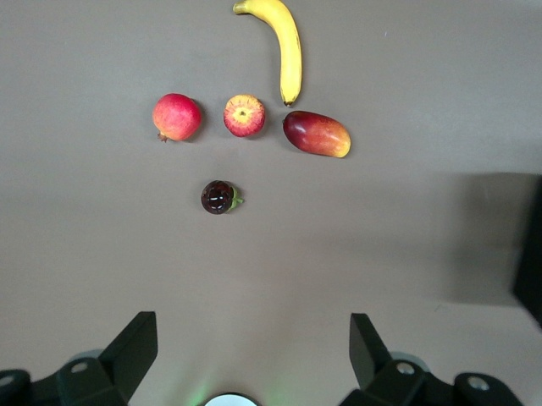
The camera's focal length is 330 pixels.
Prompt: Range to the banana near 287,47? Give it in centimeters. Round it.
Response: 54 cm.

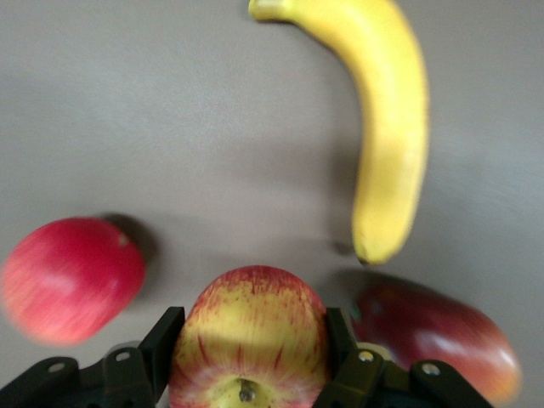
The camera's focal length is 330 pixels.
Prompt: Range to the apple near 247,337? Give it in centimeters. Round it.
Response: 12 cm.

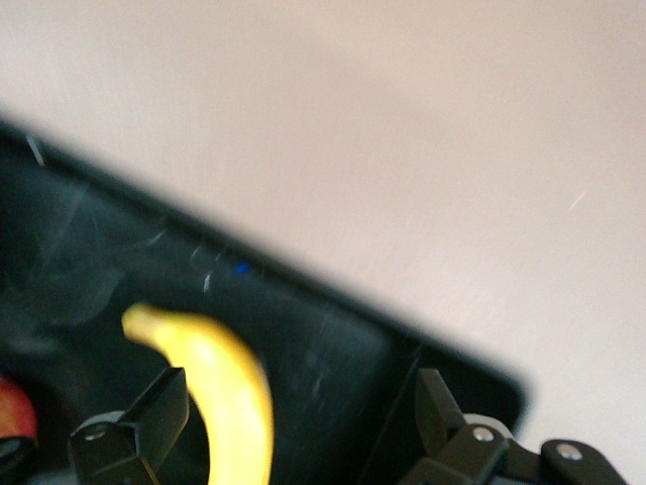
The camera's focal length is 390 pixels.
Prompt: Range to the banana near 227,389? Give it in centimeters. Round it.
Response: 23 cm.

